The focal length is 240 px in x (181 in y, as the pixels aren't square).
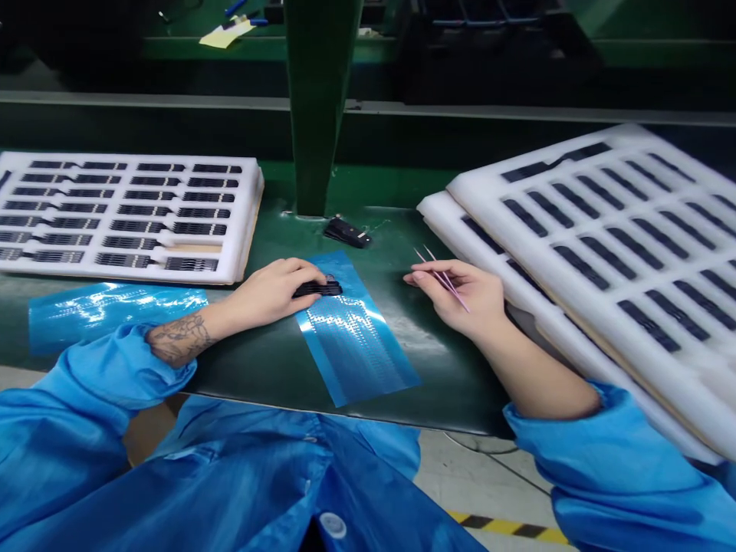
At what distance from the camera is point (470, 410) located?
0.330 m

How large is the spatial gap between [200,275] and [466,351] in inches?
14.51

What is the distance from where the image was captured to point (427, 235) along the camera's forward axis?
421mm

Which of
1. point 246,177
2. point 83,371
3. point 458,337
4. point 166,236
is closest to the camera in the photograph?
point 83,371

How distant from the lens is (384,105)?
51.1cm

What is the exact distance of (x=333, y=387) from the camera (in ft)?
0.962

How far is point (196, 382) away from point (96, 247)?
0.273 meters

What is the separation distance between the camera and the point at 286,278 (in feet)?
0.867

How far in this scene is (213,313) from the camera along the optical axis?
22.9cm

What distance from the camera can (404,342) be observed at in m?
0.339

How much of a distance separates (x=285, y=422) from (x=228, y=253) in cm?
31.3

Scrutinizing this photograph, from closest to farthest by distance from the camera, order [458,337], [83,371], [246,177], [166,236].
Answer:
[83,371] < [166,236] < [246,177] < [458,337]

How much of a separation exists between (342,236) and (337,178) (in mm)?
163

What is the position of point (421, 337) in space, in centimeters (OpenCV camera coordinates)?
(6.3, 10.6, 35.0)

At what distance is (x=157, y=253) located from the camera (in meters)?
0.245

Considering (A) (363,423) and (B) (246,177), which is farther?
(A) (363,423)

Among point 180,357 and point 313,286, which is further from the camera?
point 313,286

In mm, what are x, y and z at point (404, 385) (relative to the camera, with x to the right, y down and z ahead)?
(39, 174, 317)

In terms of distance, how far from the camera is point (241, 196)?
0.997ft

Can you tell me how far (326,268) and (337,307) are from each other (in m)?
0.077

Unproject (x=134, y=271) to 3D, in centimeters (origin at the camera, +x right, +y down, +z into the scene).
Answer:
(-28.9, -0.8, 23.4)

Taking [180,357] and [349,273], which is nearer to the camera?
[180,357]

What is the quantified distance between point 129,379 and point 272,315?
161mm
